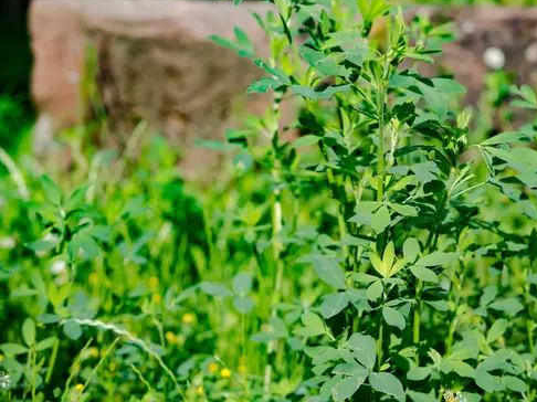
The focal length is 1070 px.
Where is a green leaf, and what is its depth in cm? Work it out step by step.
Position in the image: (319, 94)
Edge pixels: (293, 93), (349, 88)
Span in the image = sqrt((349 - 293)**2 + (93 - 88)**2) = 56 px
Physical span ~ 4.2 cm
Depth = focal length * physical span / span in the image = 1070 * 4.2 / 56 = 80.2 cm
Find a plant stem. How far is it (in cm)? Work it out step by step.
Position in the image: (380, 144)
Edge pixels: (380, 202), (381, 87)
Span in the image = sqrt((381 - 380)**2 + (202 - 87)**2) = 115 px
Physical span ~ 8.5 cm
Depth = focal length * physical span / span in the image = 1070 * 8.5 / 115 = 79.1 cm
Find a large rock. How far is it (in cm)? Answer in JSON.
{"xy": [216, 76], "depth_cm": 161.6}
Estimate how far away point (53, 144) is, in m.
1.63
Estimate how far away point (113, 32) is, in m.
1.62
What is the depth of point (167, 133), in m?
1.65
